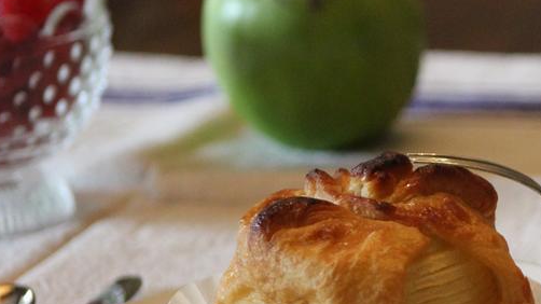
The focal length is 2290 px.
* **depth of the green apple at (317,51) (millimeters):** 763
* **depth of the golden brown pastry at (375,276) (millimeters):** 527
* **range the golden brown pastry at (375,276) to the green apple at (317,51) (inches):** 9.7
